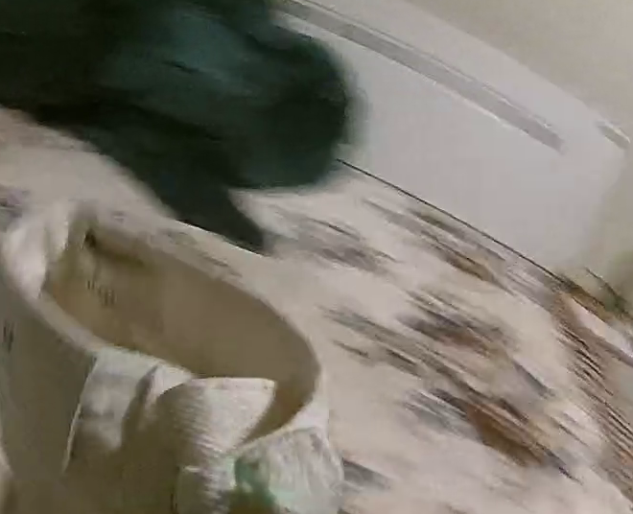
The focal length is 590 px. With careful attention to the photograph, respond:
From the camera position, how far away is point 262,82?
1111 mm

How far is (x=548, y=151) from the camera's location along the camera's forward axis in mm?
1496

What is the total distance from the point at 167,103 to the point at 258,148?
0.177 metres

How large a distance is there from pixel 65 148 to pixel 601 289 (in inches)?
58.49

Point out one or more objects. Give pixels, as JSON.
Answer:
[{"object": "white pants", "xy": [142, 366]}]

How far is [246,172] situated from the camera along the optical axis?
0.914 meters

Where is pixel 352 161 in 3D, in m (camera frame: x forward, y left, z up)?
(1.520, -0.096, 0.249)

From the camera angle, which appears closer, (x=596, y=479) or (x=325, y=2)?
(x=596, y=479)

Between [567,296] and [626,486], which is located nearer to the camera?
[626,486]

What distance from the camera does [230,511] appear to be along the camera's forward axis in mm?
76

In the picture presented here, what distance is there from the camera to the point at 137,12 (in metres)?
0.844

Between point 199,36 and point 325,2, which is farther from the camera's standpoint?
point 325,2

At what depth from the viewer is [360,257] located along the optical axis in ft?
3.100

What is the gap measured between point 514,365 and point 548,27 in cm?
103.2

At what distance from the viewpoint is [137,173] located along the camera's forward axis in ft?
2.672

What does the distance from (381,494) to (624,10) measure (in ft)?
5.049

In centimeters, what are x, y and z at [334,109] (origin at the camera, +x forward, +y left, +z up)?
(133.2, -4.6, 34.1)

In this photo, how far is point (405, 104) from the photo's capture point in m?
1.472
